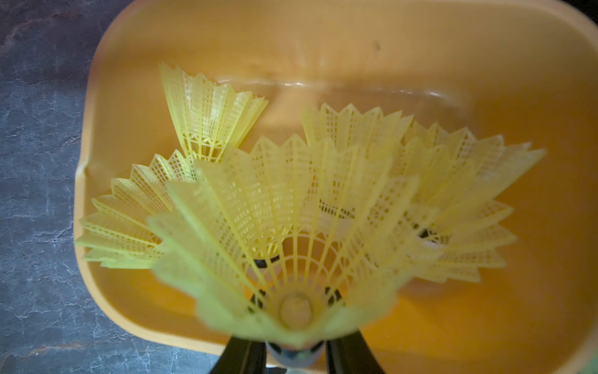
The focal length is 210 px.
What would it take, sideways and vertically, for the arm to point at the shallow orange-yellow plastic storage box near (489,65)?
Jog 4.2 inches to the right and 3.6 inches up.

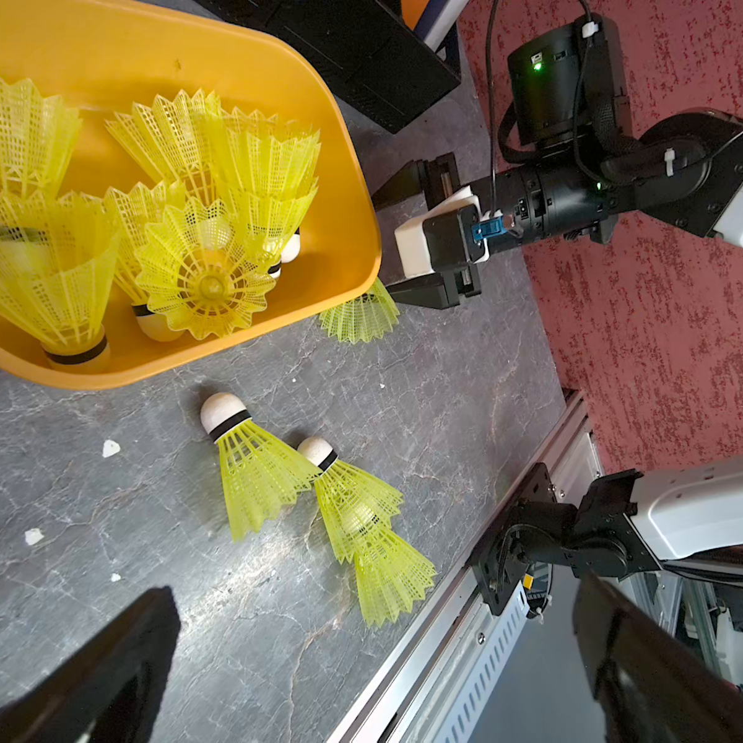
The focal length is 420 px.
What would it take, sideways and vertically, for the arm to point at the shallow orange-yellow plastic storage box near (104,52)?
Jog 5.6 inches to the left and 5.0 inches up.

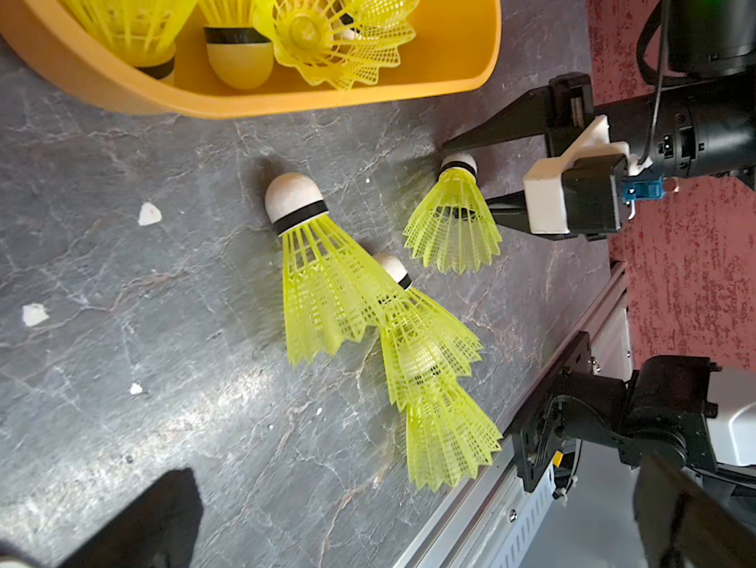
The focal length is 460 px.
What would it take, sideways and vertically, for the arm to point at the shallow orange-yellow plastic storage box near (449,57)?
Jog 0.8 inches to the right and 1.9 inches up.

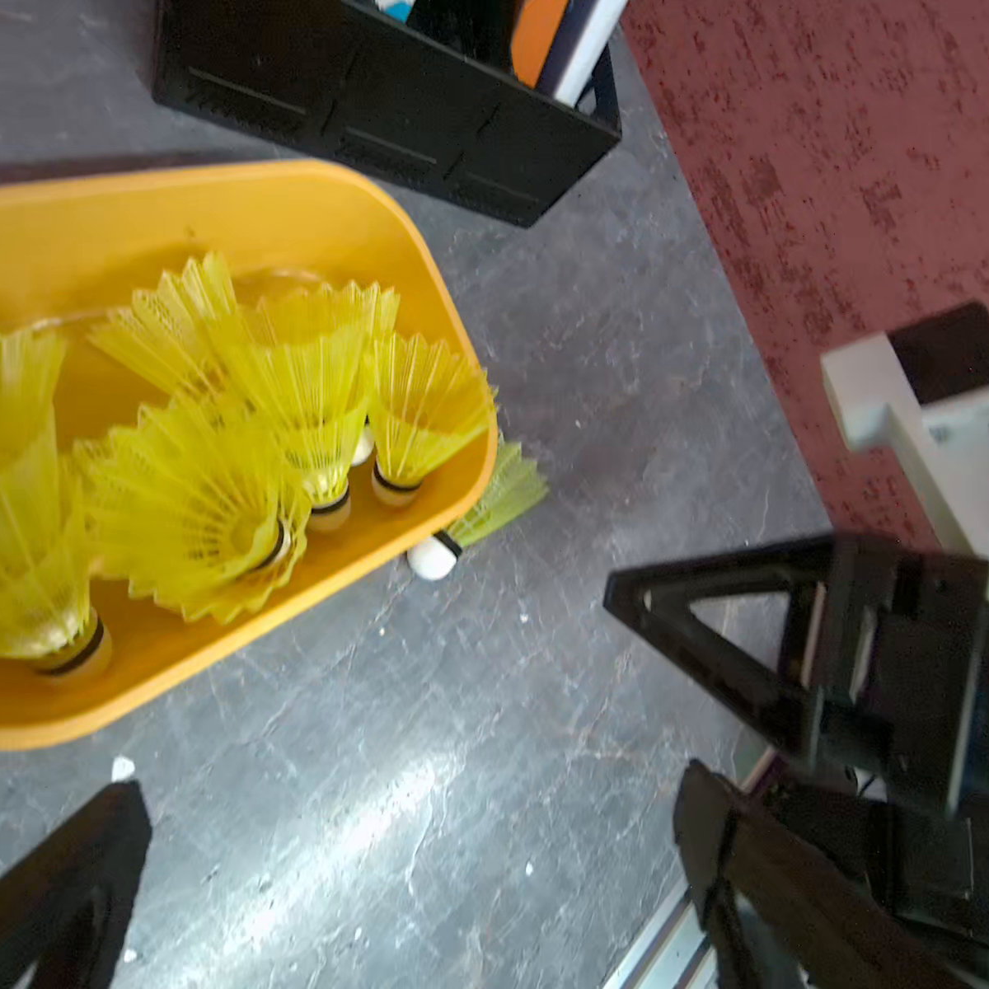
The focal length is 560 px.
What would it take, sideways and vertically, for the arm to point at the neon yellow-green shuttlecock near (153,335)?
Jog 4.0 inches to the left and 1.6 inches up.

